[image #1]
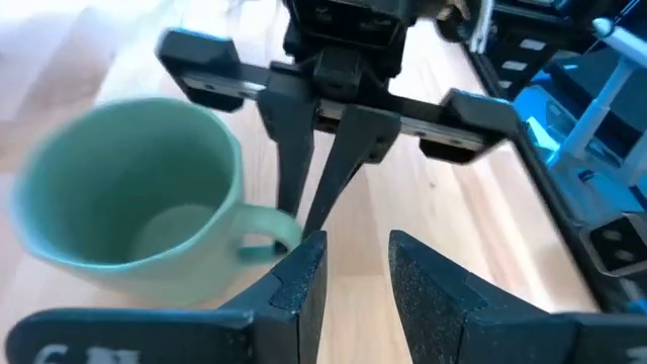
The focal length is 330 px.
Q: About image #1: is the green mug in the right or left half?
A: left
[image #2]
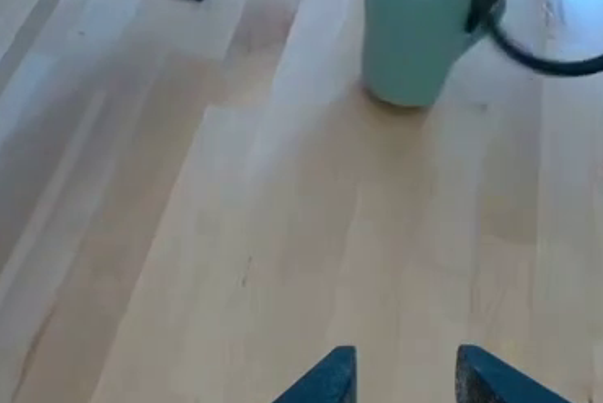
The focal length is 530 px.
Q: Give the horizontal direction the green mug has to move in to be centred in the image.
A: left
